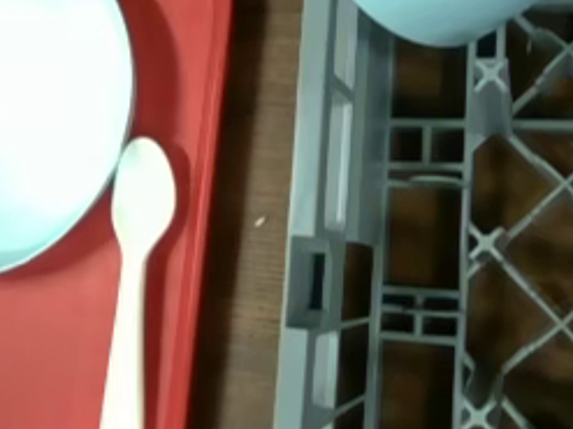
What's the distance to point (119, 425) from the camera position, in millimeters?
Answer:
Its depth is about 354 millimeters.
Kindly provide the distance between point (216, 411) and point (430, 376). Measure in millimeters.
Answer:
My estimate is 99 millimeters.
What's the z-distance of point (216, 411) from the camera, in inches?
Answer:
About 13.8 inches.
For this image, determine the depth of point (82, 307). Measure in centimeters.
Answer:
About 37.5 centimeters.
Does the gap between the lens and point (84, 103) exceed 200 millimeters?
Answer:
yes
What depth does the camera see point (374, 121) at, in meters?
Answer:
Somewhere near 0.308 meters.
